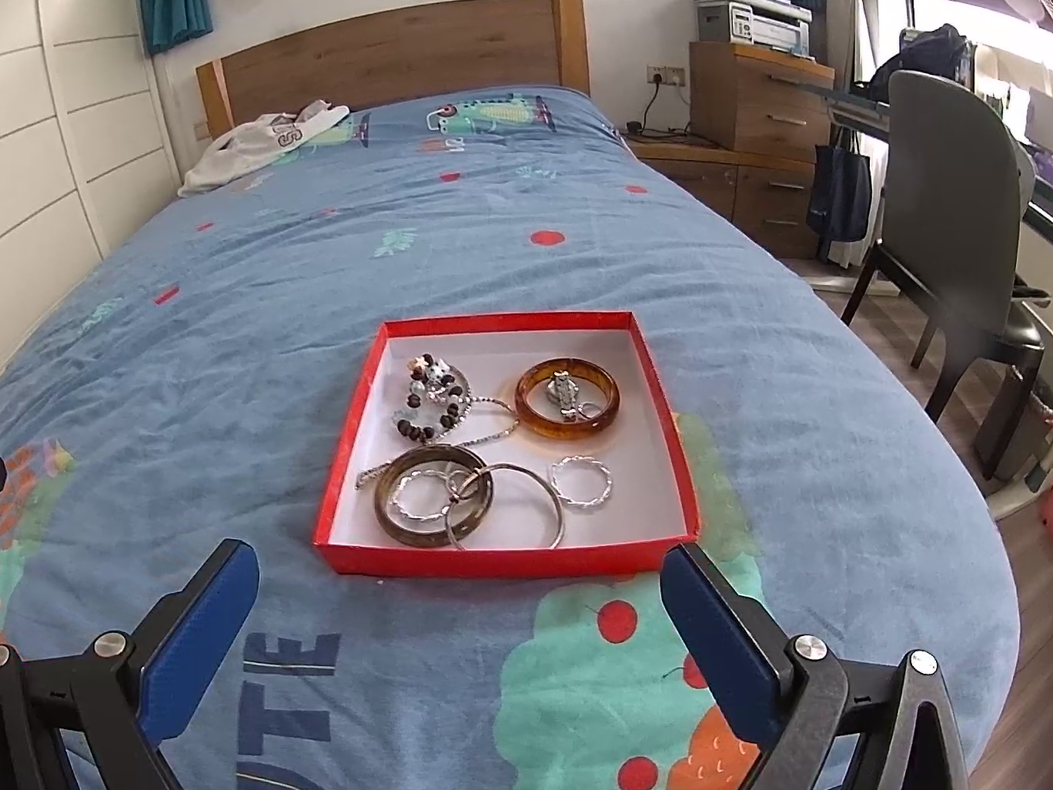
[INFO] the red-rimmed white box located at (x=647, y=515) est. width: 21 centimeters.
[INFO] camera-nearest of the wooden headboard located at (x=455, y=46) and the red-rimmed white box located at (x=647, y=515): The red-rimmed white box.
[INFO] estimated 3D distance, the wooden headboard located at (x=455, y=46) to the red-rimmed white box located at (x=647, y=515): 182 centimeters.
